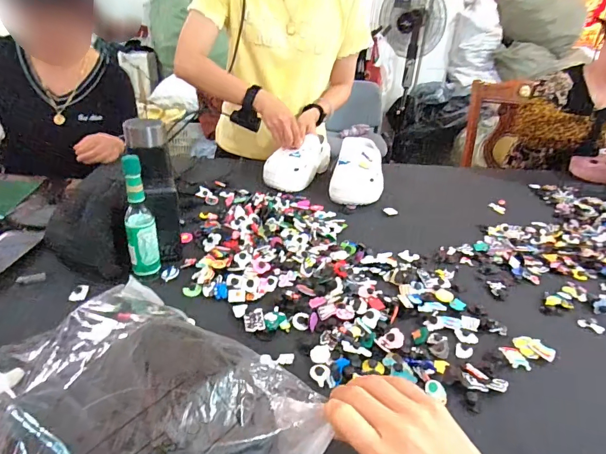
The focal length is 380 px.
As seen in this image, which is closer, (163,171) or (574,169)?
(163,171)

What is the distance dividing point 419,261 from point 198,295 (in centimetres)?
37.7

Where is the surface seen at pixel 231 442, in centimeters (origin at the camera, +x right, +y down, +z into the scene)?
(-5.2, 15.7, 27.6)

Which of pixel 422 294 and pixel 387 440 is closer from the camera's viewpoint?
pixel 387 440

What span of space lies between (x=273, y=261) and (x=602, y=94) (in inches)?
46.01

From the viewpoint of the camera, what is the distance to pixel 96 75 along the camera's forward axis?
115.3 cm

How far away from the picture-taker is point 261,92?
84.3 centimetres

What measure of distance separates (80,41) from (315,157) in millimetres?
695

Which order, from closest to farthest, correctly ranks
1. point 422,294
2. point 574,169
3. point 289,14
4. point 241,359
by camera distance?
point 241,359 < point 422,294 < point 289,14 < point 574,169

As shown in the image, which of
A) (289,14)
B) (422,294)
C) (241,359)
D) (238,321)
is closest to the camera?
(241,359)

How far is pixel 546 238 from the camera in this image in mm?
751

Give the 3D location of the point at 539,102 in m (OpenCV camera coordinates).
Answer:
(0.653, -0.345, 1.063)

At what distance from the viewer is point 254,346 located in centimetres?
47.2

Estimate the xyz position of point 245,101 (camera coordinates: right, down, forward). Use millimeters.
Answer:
(-131, -285, 863)

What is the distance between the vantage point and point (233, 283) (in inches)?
22.49

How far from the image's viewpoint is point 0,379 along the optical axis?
0.31 m

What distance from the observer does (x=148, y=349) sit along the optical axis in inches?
12.34

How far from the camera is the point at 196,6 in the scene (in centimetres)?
88.3

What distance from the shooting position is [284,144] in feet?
2.95

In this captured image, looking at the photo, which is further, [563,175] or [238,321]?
[563,175]

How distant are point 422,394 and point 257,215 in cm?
47.3

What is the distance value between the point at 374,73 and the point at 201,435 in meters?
2.62

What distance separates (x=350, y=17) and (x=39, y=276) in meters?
0.89
